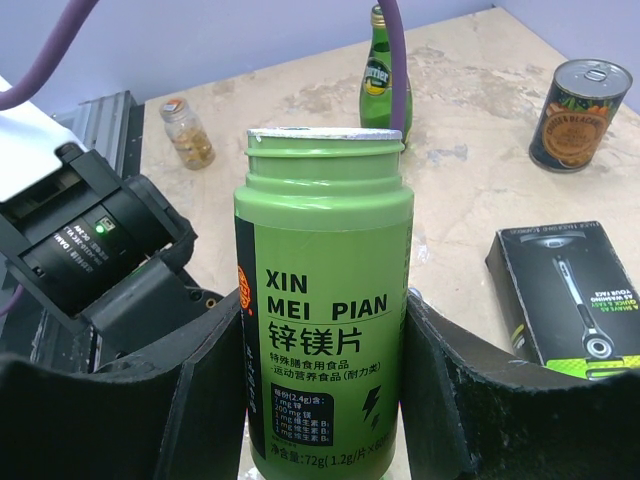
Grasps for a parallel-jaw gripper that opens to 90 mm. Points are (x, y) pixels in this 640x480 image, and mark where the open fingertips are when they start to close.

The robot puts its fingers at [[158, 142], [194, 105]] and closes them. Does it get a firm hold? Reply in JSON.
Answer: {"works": true}

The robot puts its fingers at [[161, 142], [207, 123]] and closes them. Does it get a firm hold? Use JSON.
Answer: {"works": false, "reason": "slips"}

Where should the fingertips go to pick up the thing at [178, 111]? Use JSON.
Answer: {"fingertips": [[156, 128], [204, 123]]}

